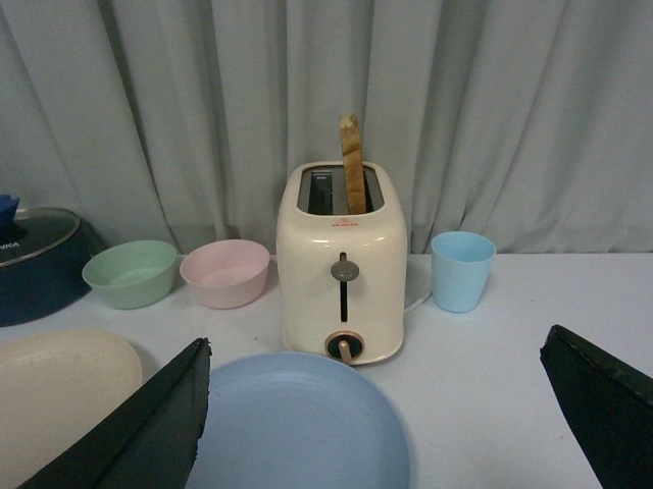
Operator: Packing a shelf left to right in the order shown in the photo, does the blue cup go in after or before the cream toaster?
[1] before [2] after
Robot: [2] after
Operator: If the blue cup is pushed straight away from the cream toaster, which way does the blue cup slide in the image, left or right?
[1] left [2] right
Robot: [2] right
